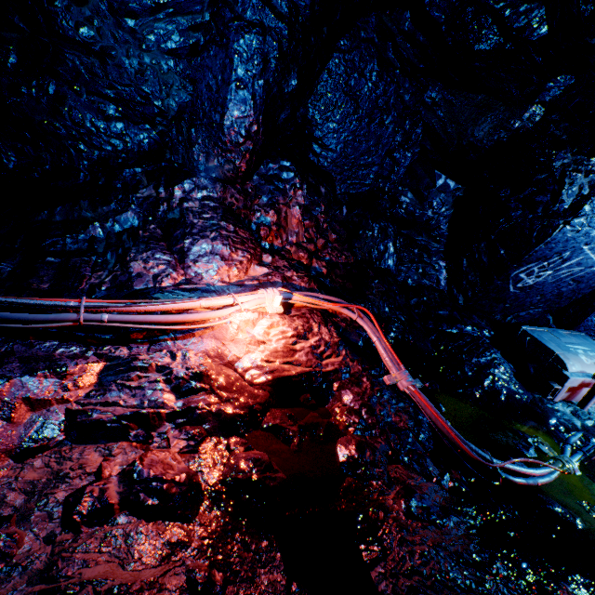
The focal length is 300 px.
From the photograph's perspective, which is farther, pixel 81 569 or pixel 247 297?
pixel 247 297

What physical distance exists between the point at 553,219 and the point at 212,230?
15.8 feet

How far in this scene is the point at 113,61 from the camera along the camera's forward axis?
10.7ft

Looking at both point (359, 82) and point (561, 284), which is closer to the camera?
point (359, 82)

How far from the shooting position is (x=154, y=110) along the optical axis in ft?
12.2

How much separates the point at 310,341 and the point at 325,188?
2.55 m

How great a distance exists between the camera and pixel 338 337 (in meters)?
3.58

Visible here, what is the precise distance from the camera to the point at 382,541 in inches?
77.7

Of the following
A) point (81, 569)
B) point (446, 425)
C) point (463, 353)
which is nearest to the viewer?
point (81, 569)

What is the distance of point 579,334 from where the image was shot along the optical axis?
546 cm

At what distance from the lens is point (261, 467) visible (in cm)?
214

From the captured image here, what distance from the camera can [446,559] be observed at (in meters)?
1.97

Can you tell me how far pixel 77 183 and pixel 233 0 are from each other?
2.84 meters

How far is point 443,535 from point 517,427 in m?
2.45

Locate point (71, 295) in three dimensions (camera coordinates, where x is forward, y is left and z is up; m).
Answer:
(2.97, 2.26, 0.02)

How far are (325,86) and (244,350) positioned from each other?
11.9ft

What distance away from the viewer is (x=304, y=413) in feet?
9.66

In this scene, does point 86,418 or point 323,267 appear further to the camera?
point 323,267

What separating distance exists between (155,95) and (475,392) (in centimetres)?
566

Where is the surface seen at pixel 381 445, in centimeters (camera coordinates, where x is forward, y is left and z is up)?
(275, -78, -137)

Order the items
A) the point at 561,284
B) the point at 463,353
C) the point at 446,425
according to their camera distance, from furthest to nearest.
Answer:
the point at 561,284 > the point at 463,353 > the point at 446,425

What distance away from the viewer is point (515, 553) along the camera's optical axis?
213 cm

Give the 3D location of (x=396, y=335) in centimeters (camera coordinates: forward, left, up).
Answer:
(461, -154, -58)
